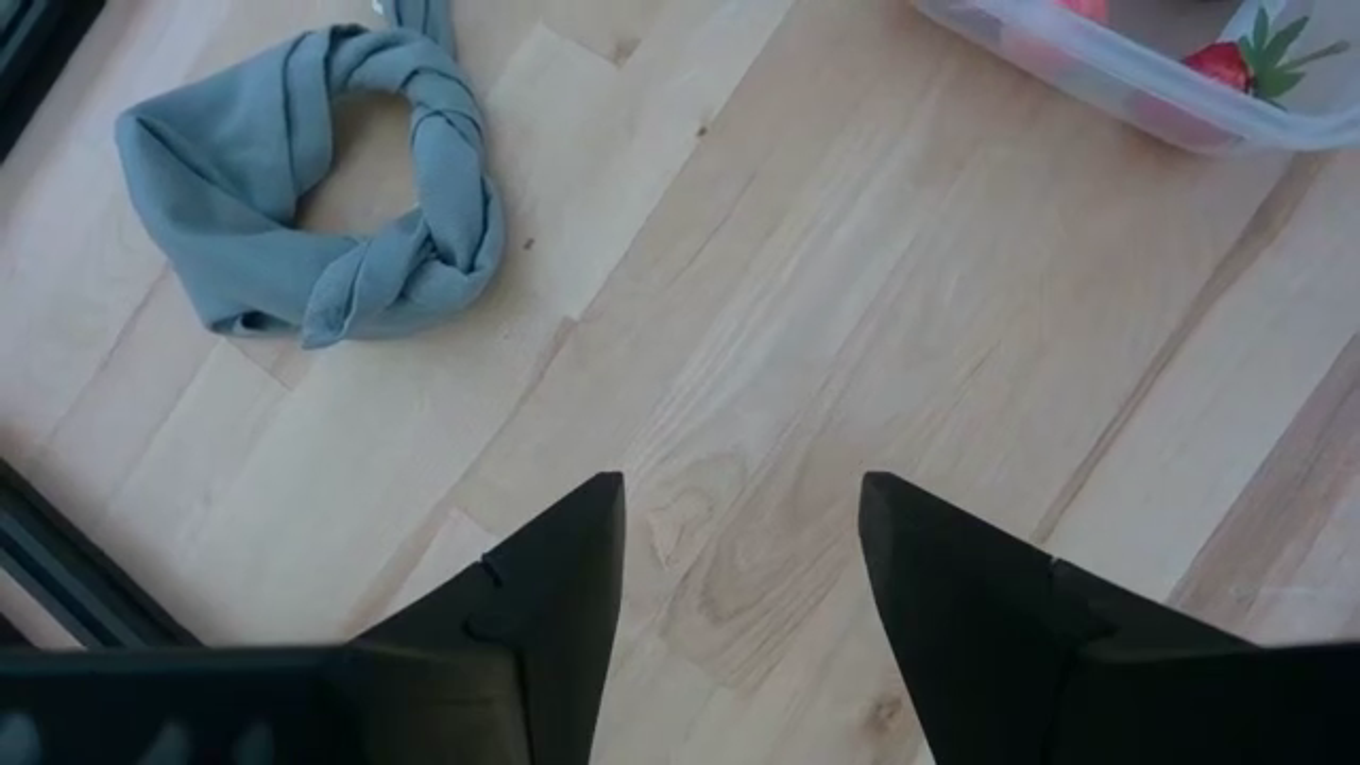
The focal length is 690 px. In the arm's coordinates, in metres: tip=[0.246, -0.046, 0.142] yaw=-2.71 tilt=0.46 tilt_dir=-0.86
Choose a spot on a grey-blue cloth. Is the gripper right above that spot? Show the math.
Grey-blue cloth: at (224, 145)
Where the gripper would land: (769, 477)
Offset right in the picture ≈ -0.226 m
Offset up in the picture ≈ 0.138 m
Picture right, in the arm's axes = (cos(yaw), sin(yaw)) = (cos(-2.71), sin(-2.71)) = (-0.908, -0.418)
Picture up, in the arm's axes = (-sin(yaw), cos(yaw)) = (0.418, -0.908)
Move = offset right × picture right + offset up × picture up = -0.226 × (-0.908, -0.418) + 0.138 × (0.418, -0.908) = (0.263, -0.031) m
New position = tip + move = (0.246, -0.046) + (0.263, -0.031) = (0.509, -0.077) m
Distance to move = √(0.263² + (-0.031)²) = 0.265 m
Lined up (within 0.02 m)? 0.265 ≥ 0.02, so no
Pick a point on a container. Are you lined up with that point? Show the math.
Container: at (1116, 66)
Where the gripper would land: (769, 477)
Offset right in the picture ≈ 0.107 m
Offset up in the picture ≈ 0.125 m
Picture right, in the arm's axes = (cos(yaw), sin(yaw)) = (cos(-2.71), sin(-2.71)) = (-0.908, -0.418)
Picture up, in the arm's axes = (-sin(yaw), cos(yaw)) = (0.418, -0.908)
Move = offset right × picture right + offset up × picture up = 0.107 × (-0.908, -0.418) + 0.125 × (0.418, -0.908) = (-0.045, -0.158) m
New position = tip + move = (0.246, -0.046) + (-0.045, -0.158) = (0.201, -0.204) m
Distance to move = √((-0.045)² + (-0.158)²) = 0.164 m
Lined up (within 0.02 m)? 0.164 ≥ 0.02, so no
